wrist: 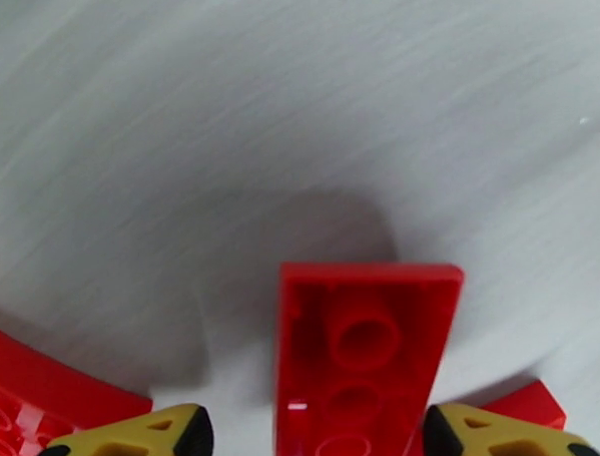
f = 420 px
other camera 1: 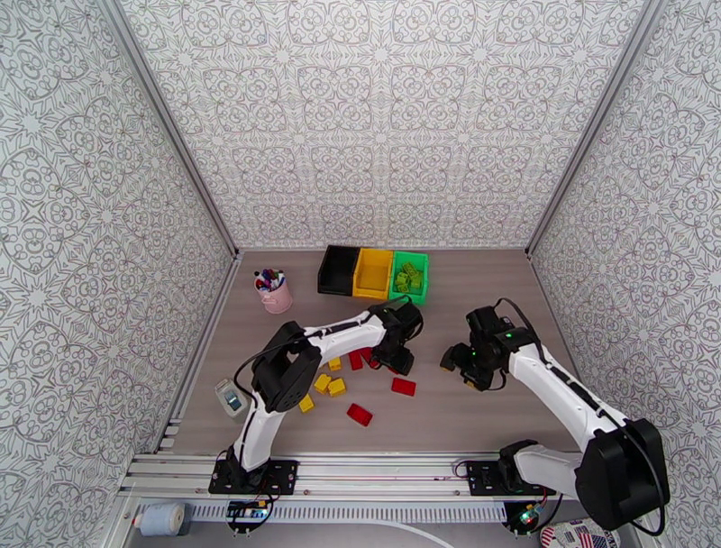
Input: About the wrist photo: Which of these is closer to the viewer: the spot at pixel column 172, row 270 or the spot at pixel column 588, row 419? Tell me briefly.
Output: That would be the spot at pixel column 172, row 270.
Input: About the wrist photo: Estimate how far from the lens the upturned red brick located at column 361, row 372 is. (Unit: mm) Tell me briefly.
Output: Its depth is about 77 millimeters.
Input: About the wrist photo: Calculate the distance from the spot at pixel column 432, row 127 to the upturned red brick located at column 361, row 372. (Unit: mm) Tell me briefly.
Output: Straight line: 50 millimeters.
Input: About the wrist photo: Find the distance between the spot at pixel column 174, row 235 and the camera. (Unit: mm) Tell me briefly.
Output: The depth is 84 millimeters.
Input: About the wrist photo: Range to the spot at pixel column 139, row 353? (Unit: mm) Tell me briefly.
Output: Maybe 93 millimeters.
